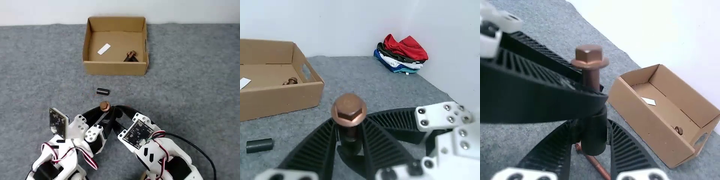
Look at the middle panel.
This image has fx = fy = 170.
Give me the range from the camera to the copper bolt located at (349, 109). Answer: 9.3 centimeters
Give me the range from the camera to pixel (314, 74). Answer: 38.4 centimeters
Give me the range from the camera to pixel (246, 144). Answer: 25.3 centimeters
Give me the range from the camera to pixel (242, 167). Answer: 23.8 centimeters
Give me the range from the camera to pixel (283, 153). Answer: 27.5 centimeters
